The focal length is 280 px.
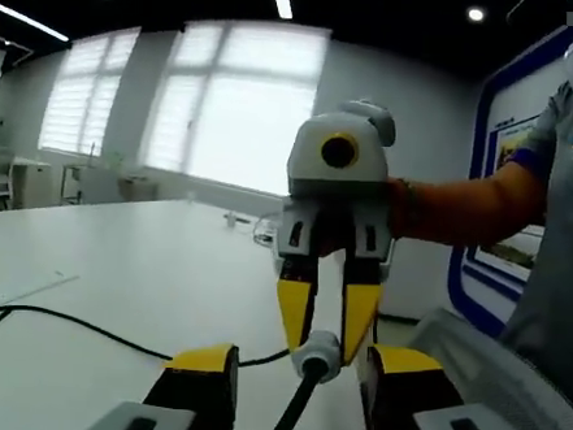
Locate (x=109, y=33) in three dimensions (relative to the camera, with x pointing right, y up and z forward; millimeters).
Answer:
(-2879, 2927, 3007)

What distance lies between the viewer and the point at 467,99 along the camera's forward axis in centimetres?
220.3

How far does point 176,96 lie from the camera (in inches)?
109.15

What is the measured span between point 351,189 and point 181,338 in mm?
353

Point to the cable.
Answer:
(27, 308)

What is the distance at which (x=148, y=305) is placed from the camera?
0.450m

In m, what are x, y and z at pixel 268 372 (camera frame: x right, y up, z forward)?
(-0.029, -0.228, 0.355)

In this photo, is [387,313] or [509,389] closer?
[509,389]

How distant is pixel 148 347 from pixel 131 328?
0.190 feet

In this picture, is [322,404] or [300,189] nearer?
[300,189]

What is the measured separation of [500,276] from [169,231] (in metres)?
2.004

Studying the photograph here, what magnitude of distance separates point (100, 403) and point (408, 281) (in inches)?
102.47

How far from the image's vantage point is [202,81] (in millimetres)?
2713

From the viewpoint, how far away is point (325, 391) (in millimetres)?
329

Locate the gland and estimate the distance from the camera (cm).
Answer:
[318,359], 11.7 cm

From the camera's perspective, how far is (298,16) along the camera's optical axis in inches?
92.94

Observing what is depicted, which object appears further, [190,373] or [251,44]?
[251,44]

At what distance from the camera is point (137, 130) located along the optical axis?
9.297 ft

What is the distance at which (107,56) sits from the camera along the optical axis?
3007mm
